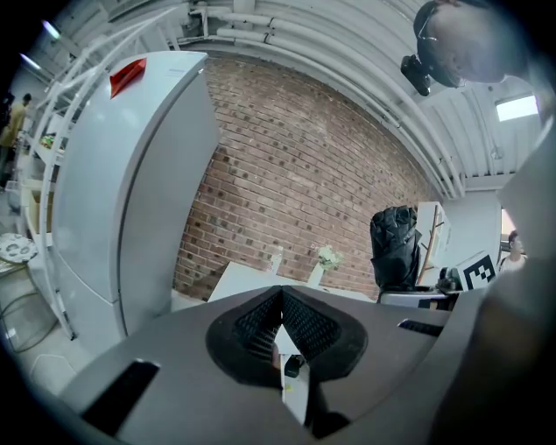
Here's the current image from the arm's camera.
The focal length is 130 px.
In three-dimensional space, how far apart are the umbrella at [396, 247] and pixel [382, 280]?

0.061 meters

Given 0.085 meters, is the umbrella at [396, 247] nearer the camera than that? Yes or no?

no

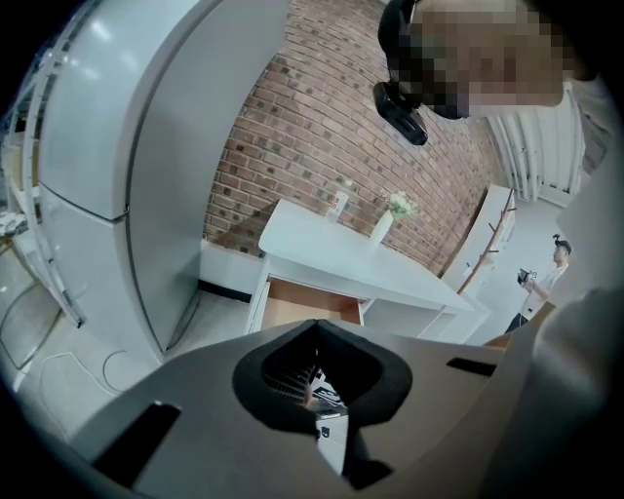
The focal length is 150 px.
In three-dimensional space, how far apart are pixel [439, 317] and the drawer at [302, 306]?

0.735 meters

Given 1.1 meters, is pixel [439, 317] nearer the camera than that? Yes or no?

yes

